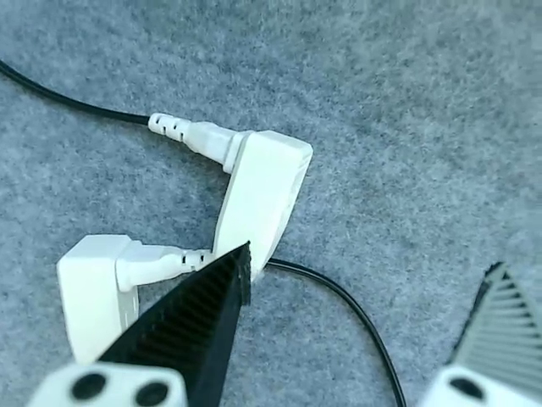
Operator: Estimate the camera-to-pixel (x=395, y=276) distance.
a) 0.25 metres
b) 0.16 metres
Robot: b)
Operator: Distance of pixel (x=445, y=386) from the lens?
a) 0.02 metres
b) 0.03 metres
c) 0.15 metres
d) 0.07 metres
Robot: d)
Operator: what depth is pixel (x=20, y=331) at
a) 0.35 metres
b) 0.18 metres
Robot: b)
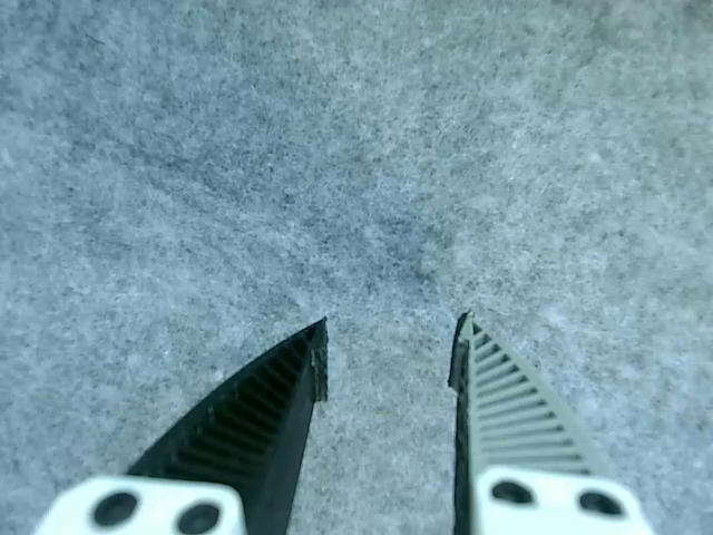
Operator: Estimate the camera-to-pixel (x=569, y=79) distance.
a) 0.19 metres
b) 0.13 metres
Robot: b)
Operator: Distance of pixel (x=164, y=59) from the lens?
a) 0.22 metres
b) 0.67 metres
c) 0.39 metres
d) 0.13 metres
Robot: d)
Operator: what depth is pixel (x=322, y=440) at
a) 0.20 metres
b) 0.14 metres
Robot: b)
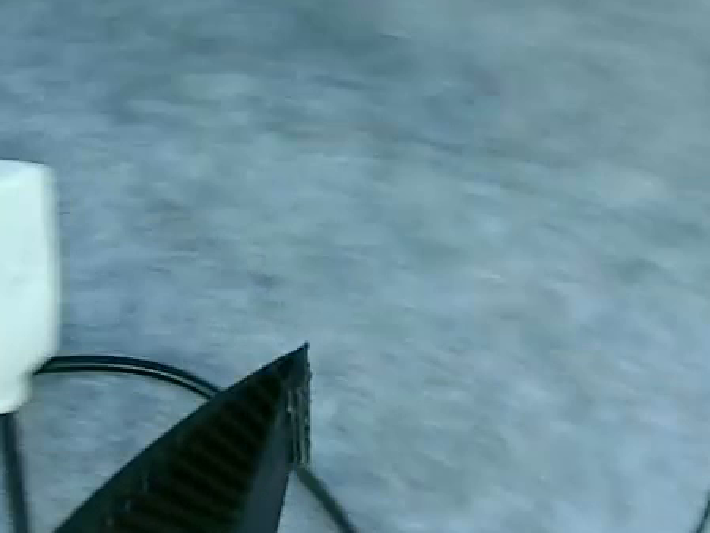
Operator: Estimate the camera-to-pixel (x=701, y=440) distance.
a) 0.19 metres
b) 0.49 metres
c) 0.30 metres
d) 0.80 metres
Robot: a)
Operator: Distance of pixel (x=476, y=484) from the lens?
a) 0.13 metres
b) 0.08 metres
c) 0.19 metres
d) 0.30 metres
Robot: c)
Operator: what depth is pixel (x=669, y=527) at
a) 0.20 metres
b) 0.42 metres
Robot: a)
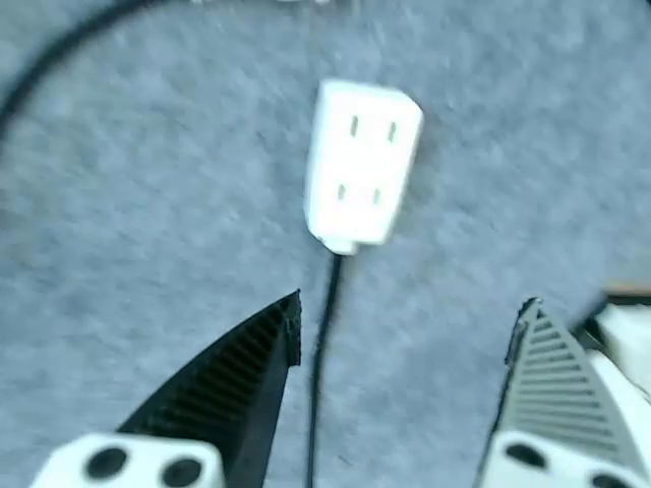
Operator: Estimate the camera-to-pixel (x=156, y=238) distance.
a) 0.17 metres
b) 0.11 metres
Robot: a)
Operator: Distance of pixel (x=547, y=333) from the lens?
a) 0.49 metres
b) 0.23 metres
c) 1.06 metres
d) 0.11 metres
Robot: d)
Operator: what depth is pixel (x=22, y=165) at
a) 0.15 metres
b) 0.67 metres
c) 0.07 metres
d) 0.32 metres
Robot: a)
